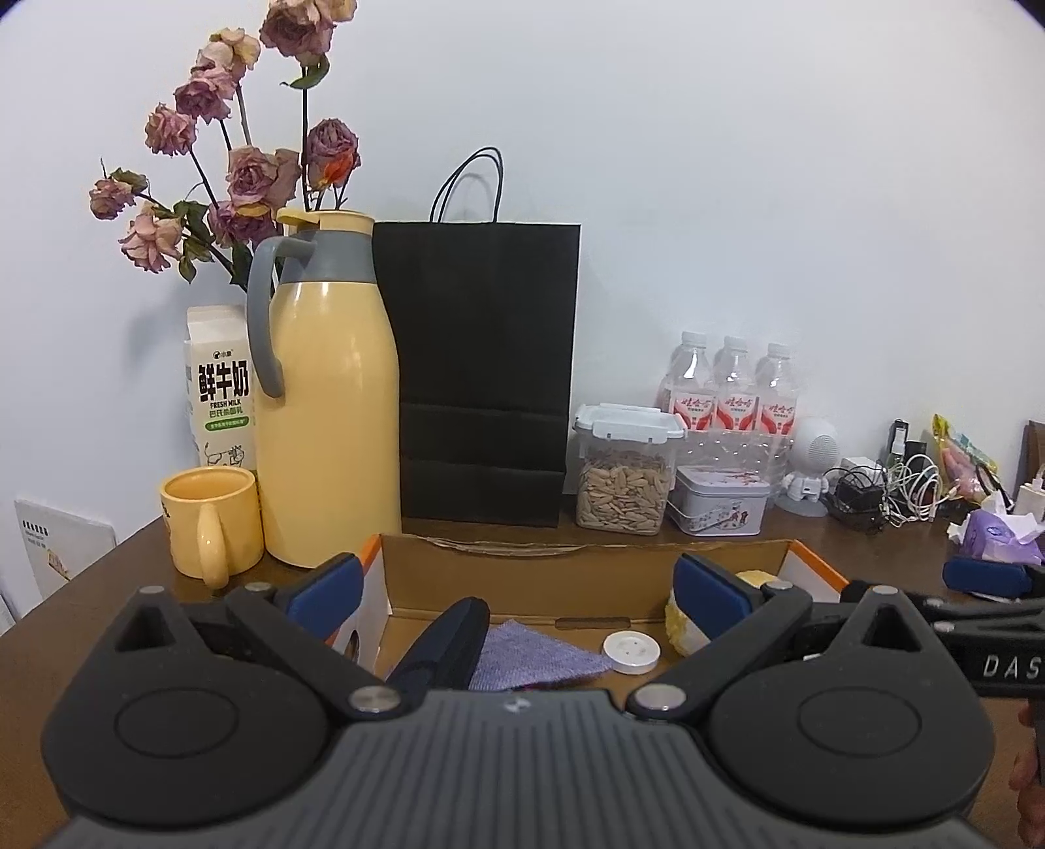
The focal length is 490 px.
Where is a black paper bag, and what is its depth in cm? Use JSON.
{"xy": [481, 302], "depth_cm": 49.3}
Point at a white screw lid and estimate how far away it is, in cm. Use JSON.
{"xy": [633, 652], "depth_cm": 30.5}
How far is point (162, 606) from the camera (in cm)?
7.2
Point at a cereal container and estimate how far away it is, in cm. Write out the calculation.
Location: (629, 449)
Opposite edges: (580, 464), (674, 473)
Size in pixels = sqrt((674 - 580)**2 + (473 - 464)**2) = 94 px
Actual size ~ 10.2 cm
Distance = focal length * actual size / size in pixels = 490 * 10.2 / 94 = 53.2 cm
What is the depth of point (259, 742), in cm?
4.6
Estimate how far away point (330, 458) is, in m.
0.382
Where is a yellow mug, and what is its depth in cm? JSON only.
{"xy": [212, 514], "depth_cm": 32.9}
